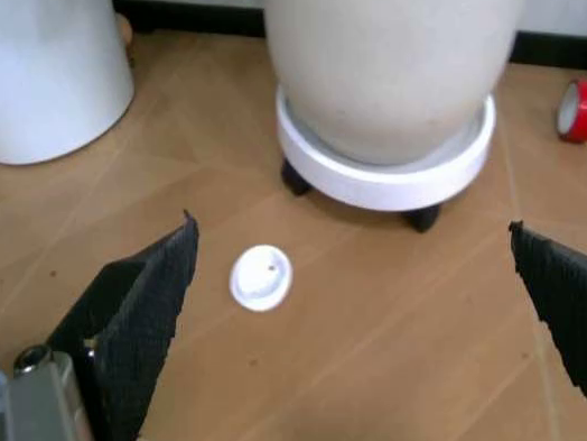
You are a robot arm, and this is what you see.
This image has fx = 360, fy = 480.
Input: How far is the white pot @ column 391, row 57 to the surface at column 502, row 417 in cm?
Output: 37.1
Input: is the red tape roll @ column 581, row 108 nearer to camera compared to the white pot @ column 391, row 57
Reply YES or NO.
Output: NO
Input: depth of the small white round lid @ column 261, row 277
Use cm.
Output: 58.2
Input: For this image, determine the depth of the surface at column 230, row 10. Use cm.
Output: 103.7
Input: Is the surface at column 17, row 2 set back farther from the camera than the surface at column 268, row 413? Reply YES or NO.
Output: YES
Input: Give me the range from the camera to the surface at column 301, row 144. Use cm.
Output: 59.6
